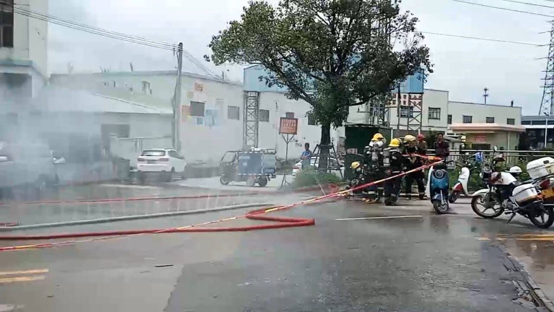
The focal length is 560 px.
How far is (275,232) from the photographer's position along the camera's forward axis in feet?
32.4

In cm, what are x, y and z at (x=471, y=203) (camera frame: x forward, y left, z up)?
(1217, -419, -102)

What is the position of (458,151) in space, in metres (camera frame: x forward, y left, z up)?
(17.14, -5.52, 0.14)

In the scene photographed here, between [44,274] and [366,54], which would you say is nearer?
[44,274]

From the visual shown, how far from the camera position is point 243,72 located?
2031 centimetres

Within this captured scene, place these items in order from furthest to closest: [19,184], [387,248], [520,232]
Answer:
1. [19,184]
2. [520,232]
3. [387,248]

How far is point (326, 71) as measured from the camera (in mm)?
18359

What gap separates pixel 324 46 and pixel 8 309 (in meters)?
13.7

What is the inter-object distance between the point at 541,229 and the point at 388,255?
3871 millimetres

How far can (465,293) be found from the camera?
19.5 feet

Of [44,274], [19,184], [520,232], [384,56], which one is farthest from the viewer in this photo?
[384,56]

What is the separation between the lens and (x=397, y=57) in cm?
1797

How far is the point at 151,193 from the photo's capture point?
17609 millimetres

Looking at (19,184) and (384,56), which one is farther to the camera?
(384,56)

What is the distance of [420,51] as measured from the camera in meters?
18.2

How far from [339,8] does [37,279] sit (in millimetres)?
13242

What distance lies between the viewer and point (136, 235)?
9.53 metres

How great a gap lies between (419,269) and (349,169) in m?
10.1

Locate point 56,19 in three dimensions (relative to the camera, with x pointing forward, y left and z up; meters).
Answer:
(12.66, 4.94, 3.05)

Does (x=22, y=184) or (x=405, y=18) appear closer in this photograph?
(x=22, y=184)

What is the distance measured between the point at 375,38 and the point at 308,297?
1336 cm

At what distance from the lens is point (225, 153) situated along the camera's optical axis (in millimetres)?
21844

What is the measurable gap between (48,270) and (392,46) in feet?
45.1
